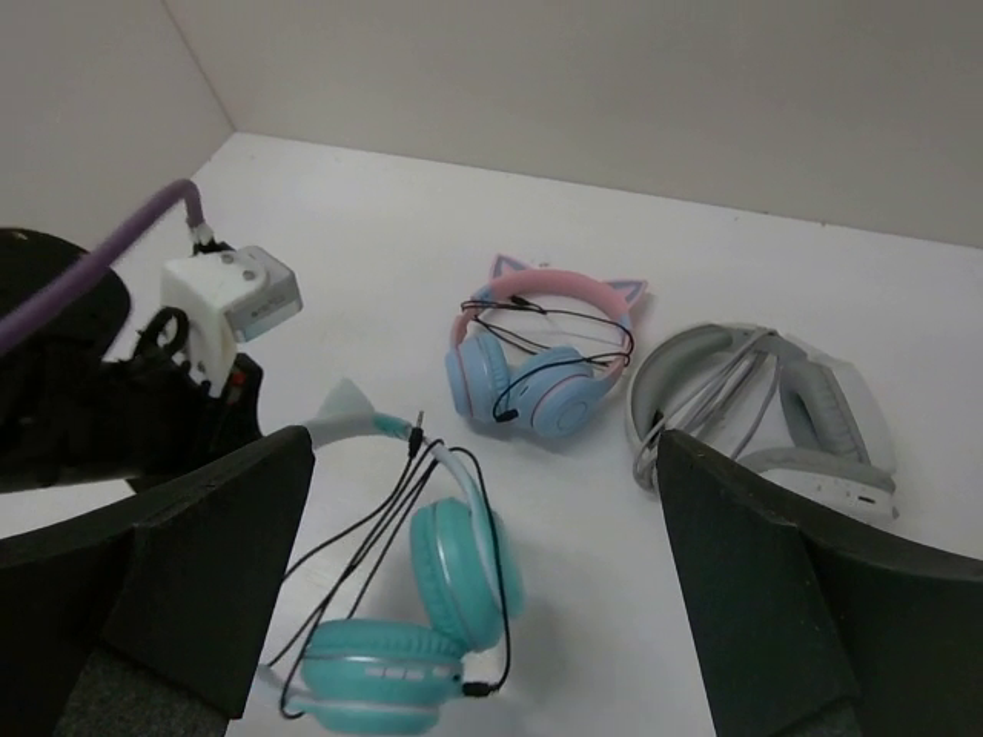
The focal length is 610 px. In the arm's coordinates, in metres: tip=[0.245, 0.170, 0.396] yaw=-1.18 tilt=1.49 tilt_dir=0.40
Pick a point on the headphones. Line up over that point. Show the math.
Headphones: pixel (840, 464)
Going straight down, the gripper lands at: (578, 678)
Error right in the image ≈ 0.201 m
Error up in the image ≈ 0.121 m
Image right, in the arm's axes = (cos(yaw), sin(yaw)) = (cos(-1.18), sin(-1.18)) = (0.381, -0.925)
Image up, in the arm's axes = (-sin(yaw), cos(yaw)) = (0.925, 0.381)
Move = error right × image right + error up × image up = 0.201 × (0.381, -0.925) + 0.121 × (0.925, 0.381) = (0.189, -0.140) m
New position = tip + move = (0.245, 0.170) + (0.189, -0.140) = (0.434, 0.030) m
Length of the move = √(0.189² + (-0.140)²) = 0.235 m
Lined up to begin with (within 0.02 m)? 0.235 ≥ 0.02, so no
